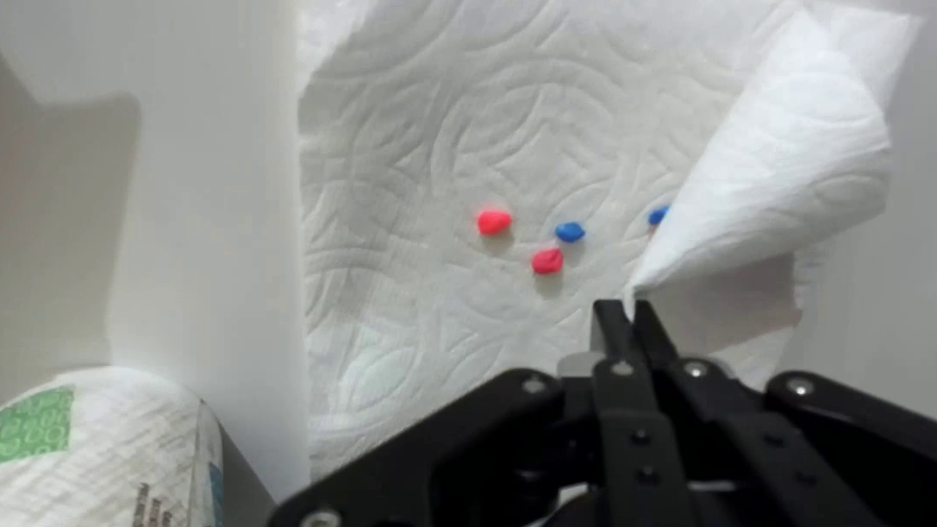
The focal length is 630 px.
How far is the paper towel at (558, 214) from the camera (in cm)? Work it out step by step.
True size ≈ 15.5 cm
Endpoints: (304, 220), (882, 208)
Size in the image = √((882 − 304)² + (220 − 208)²) = 578 px
Distance from the camera = focal length × true size / size in the image = 630 × 15.5 / 578 = 16.9 cm
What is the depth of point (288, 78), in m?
0.150
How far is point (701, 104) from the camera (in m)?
0.182
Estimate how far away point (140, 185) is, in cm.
15.3
